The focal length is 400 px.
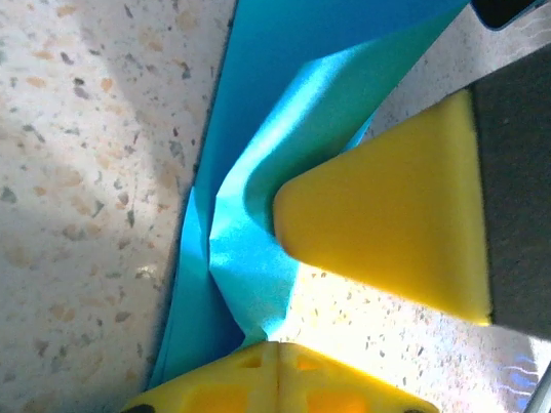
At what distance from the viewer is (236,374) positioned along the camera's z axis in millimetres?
74

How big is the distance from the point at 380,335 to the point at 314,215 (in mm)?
88

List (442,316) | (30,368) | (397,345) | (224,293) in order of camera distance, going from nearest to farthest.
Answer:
(30,368)
(224,293)
(397,345)
(442,316)

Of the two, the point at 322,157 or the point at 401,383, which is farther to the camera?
the point at 401,383

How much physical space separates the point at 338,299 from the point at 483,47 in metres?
0.219

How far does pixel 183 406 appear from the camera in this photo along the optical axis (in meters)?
0.065

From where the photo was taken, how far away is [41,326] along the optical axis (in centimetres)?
6.4

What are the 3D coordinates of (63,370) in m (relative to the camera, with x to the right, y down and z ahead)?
(-0.036, 0.028, 0.066)

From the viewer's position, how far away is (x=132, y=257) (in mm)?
77

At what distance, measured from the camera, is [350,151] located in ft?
0.231

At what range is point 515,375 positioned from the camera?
10.95 inches

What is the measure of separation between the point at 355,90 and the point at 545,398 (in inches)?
13.99

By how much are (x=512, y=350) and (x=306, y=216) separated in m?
0.275

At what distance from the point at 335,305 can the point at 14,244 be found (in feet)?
0.295

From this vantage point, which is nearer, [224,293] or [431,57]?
[224,293]

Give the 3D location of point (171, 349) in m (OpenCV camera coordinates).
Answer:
(-0.021, 0.029, 0.081)

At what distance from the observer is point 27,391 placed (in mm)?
62

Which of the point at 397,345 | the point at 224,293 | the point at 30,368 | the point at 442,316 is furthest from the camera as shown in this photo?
the point at 442,316

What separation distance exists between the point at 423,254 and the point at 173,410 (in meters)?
0.047

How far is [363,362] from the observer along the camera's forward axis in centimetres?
13.5

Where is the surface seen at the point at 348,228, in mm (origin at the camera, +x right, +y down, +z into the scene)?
(13, 4, 70)

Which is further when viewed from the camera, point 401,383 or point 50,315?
point 401,383

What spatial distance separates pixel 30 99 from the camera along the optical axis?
0.066m
